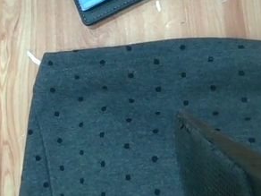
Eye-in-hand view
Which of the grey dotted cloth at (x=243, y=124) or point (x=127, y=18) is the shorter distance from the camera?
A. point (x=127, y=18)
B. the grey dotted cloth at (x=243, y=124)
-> B
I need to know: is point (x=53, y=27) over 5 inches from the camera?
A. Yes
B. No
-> A
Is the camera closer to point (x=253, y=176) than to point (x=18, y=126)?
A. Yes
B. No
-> A
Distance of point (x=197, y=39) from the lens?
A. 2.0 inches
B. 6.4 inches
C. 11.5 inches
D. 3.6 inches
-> C
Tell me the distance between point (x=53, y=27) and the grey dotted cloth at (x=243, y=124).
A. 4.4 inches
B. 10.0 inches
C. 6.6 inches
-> C
